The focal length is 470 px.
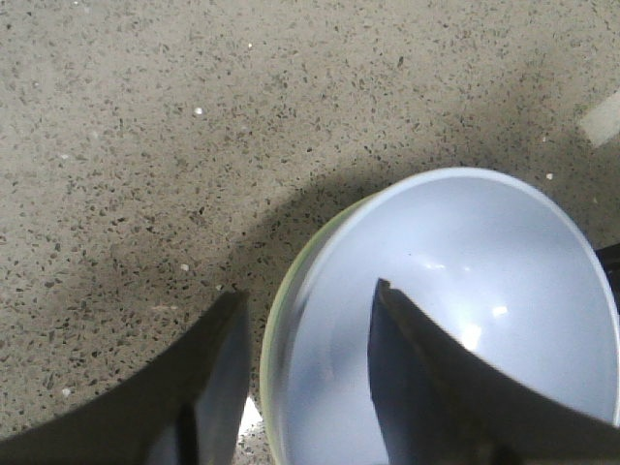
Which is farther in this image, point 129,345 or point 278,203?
point 278,203

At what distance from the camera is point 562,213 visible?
0.570ft

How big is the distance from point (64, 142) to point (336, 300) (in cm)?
13.4

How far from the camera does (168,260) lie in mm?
206

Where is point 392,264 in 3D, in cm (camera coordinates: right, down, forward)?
(3.5, 2.3, 20.4)

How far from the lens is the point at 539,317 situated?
0.648 ft

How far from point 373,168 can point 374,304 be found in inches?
4.90

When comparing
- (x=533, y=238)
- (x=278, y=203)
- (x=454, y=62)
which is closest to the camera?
(x=533, y=238)

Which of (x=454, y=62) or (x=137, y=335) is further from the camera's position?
(x=454, y=62)

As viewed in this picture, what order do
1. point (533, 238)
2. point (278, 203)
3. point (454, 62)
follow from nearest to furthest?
point (533, 238) → point (278, 203) → point (454, 62)

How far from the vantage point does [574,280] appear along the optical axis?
18.2 cm

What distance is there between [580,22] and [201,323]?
0.283 m

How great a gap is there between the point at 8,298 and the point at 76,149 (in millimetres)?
66

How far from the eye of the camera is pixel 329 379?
7.36 inches

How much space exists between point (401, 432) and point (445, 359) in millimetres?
21

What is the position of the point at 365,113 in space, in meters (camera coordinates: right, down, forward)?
(0.027, -0.049, 0.238)

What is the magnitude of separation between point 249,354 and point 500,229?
12.0 centimetres

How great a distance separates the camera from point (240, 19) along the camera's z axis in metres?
0.233

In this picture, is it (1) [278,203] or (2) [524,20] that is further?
(2) [524,20]

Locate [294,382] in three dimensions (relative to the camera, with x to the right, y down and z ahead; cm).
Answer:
(-0.6, 6.1, 17.0)

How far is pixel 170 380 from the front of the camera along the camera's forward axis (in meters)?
0.076

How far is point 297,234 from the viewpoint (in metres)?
0.220

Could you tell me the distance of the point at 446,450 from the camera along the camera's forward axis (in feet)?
0.239
